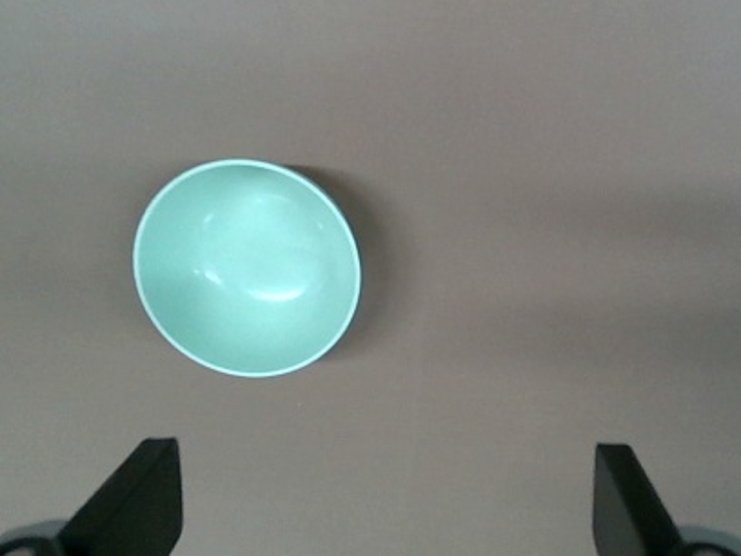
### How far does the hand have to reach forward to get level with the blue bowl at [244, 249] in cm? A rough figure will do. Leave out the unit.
30

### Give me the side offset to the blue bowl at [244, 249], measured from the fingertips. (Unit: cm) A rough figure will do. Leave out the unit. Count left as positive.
+11

